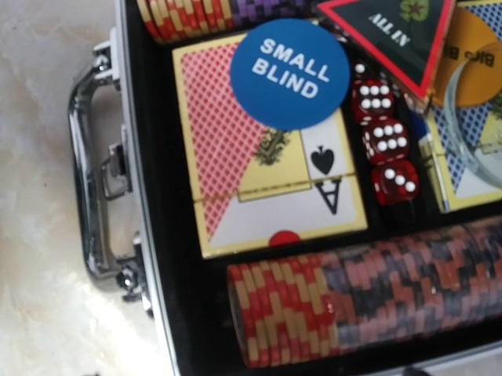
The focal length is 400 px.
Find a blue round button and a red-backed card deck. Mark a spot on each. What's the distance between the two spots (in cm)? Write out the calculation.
Blue round button: pixel (290, 70), depth ≈ 15.6 cm
Red-backed card deck: pixel (271, 187), depth ≈ 15.4 cm
Gap in the image plane ≈ 4.8 cm
Depth gap = 15.6 - 15.4 = 0.2 cm
Total distance = √(gap in the image plane² + depth gap²) = √(4.8² + 0.2²) = 4.8 cm
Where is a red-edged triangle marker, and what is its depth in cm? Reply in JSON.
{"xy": [401, 31], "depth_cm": 14.5}
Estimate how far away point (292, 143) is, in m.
0.156
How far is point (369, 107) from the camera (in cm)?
16.1
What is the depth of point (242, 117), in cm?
15.9
